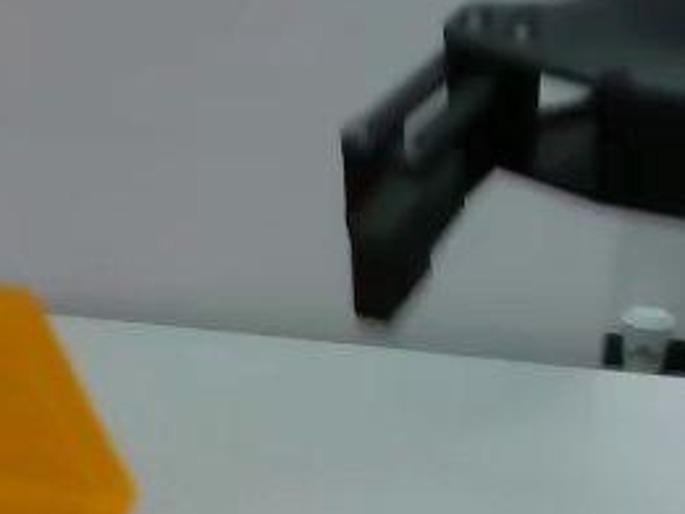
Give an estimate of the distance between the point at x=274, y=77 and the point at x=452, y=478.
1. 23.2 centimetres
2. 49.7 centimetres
1
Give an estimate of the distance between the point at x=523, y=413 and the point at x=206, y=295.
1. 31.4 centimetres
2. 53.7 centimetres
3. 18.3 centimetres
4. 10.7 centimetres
3
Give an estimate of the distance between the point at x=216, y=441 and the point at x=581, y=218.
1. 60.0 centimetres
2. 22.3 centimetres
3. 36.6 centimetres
2
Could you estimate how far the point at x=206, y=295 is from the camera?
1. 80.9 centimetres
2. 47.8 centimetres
1
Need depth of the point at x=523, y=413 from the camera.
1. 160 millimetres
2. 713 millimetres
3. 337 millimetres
2
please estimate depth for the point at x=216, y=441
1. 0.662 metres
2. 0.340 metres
1
